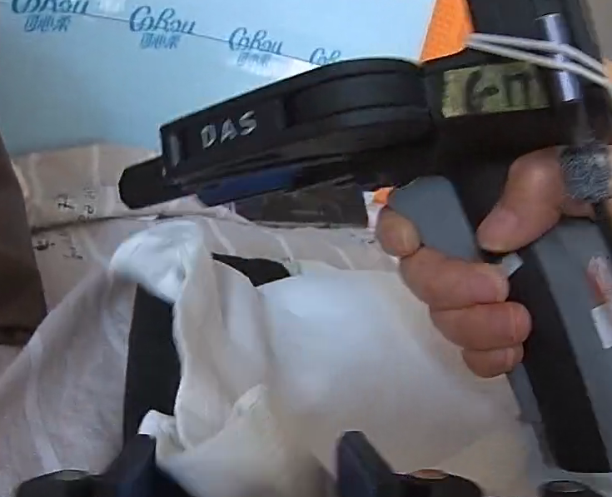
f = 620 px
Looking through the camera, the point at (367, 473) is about 111 millimetres away.
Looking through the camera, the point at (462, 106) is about 164 millimetres away.
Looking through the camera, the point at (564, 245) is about 180 millimetres away.
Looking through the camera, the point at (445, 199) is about 197 millimetres away.
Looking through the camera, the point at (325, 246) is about 450 millimetres away.
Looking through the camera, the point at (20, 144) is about 382 millimetres away.
